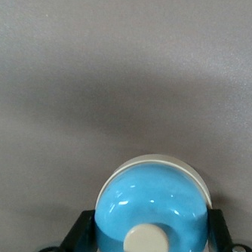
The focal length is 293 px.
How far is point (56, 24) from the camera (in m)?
0.160
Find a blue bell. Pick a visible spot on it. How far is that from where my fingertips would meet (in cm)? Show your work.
Where the fingertips would meet: pixel (151, 222), depth ≈ 16.4 cm
Blue bell: pixel (150, 229), depth ≈ 12.5 cm
Ahead = object depth - fingertip depth = 12.5 - 16.4 = -3.9 cm
Right of the fingertips ≈ 0.2 cm
Down from the fingertips ≈ -1.1 cm
Distance = sqrt(ahead^2 + right^2 + down^2) = sqrt((-3.9)^2 + 0.2^2 + (-1.1)^2) = 4.1 cm
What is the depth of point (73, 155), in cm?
16.5
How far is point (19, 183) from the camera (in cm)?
16.8
